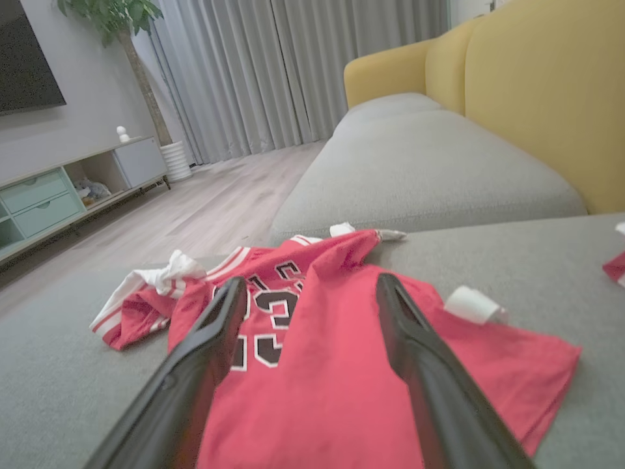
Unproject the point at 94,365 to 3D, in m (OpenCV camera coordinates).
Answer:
(-0.199, 0.120, 0.278)

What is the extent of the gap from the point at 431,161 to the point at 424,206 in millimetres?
179

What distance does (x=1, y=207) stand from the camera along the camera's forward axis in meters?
1.68

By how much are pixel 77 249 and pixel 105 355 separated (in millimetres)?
2114

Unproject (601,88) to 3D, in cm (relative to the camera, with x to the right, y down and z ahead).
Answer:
(43.7, -22.1, 49.3)

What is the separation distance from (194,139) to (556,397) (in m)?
4.17

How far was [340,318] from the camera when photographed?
0.25 m

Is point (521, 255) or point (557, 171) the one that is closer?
point (521, 255)

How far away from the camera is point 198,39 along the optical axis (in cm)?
340.7

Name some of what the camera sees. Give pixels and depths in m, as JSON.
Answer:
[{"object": "jersey", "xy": [312, 390], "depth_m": 0.188}, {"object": "low cabinet", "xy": [19, 202], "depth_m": 1.750}]

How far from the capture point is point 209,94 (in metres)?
3.62

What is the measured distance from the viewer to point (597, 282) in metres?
0.24

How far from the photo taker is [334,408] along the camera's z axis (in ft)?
0.58

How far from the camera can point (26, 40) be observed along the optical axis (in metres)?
2.15

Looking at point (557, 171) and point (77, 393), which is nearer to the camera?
point (77, 393)

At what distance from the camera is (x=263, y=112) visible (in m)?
3.61

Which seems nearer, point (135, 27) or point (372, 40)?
point (135, 27)

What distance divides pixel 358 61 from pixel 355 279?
2.72 meters
